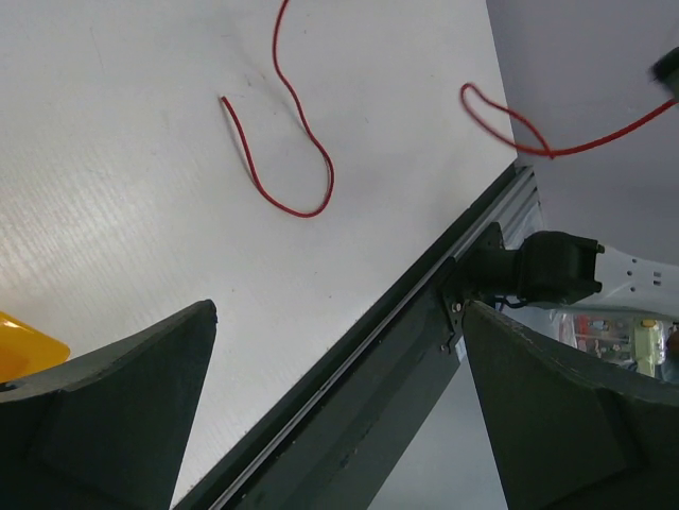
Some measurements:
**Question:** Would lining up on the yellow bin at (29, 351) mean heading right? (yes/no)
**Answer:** No

